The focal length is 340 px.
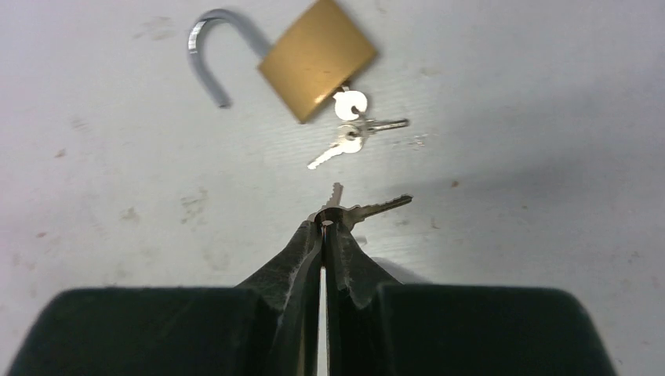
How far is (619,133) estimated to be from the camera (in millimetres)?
187

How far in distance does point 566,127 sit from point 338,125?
0.449 ft

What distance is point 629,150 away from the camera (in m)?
0.187

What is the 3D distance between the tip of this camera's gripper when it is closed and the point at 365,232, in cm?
9.5

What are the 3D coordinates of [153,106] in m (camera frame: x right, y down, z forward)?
(-0.145, -0.067, 0.277)

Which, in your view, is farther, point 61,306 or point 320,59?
point 320,59

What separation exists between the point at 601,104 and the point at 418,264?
14.2 centimetres

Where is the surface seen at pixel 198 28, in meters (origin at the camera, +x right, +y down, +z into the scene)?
(-0.098, -0.118, 0.251)

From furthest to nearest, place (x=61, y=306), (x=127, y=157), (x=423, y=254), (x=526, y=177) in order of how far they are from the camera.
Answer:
1. (x=127, y=157)
2. (x=423, y=254)
3. (x=526, y=177)
4. (x=61, y=306)

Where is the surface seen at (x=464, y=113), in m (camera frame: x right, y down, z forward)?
(0.083, -0.045, 0.209)

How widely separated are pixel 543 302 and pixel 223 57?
264 mm

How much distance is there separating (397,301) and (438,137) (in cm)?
19.7

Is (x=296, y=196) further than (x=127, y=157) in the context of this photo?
No

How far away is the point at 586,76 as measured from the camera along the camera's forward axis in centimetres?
18.8

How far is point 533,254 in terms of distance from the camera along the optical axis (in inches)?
8.25

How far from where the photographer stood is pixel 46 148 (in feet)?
1.053

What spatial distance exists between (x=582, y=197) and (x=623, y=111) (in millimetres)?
51

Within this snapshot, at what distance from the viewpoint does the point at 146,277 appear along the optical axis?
1.010 ft

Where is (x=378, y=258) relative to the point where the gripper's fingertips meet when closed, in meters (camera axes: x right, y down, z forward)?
(0.037, 0.032, 0.091)

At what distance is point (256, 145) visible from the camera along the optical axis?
0.835ft

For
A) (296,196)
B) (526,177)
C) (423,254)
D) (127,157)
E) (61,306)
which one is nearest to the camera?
(61,306)

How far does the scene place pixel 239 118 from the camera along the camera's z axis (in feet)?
0.838

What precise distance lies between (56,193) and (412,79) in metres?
0.344

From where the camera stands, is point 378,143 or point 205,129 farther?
point 205,129

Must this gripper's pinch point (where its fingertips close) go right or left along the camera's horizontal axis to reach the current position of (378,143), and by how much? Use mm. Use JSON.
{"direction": "right", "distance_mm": 35}

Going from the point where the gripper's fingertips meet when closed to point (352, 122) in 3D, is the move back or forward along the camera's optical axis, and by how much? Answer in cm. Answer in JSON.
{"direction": "forward", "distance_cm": 7.9}

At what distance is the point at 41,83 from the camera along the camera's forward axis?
0.310 metres
